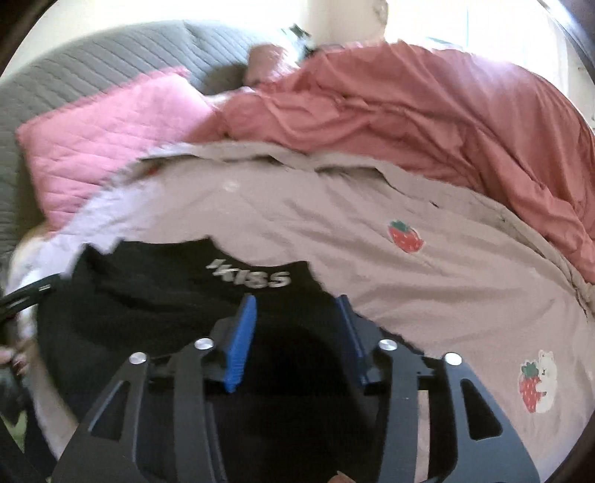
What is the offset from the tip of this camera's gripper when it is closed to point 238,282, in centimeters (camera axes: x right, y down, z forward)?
(-6.3, 0.5, 10.9)

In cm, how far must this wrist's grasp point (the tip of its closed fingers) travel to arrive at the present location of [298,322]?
7.6

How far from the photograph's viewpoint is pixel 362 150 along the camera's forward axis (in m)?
0.431

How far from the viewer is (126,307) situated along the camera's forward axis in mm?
185

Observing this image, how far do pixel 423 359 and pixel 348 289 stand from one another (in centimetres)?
17.6

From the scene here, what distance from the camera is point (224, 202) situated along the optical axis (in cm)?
36.8

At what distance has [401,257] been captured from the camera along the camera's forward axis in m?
0.266

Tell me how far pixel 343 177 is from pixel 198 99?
596mm

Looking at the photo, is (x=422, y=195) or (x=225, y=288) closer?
(x=225, y=288)

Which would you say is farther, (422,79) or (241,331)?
(422,79)

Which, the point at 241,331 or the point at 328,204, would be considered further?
the point at 328,204

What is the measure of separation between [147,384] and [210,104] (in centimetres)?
83.6

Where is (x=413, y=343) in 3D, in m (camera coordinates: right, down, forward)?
(0.118, 0.100, 0.192)

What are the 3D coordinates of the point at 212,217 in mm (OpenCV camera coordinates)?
(-131, -41, 340)

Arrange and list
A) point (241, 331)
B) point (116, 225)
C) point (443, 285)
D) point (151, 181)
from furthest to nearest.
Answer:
1. point (151, 181)
2. point (116, 225)
3. point (443, 285)
4. point (241, 331)

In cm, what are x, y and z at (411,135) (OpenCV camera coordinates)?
(23.7, -22.3, 38.8)

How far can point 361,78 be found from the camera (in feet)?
1.293

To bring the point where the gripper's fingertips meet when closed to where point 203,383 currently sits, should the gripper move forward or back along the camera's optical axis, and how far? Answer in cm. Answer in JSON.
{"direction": "back", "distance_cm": 7.2}

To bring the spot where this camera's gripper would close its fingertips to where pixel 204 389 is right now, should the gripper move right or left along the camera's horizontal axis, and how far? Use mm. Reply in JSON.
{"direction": "left", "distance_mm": 29}

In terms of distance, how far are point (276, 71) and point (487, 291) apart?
1.121 m

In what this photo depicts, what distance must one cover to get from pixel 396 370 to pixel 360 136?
46.4cm

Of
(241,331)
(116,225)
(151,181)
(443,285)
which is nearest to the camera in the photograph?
(241,331)

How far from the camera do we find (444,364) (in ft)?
0.198

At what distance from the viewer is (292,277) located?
240mm

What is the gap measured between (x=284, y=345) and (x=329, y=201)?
0.245m

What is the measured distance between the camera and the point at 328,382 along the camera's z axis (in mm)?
149

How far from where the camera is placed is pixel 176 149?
1.502ft
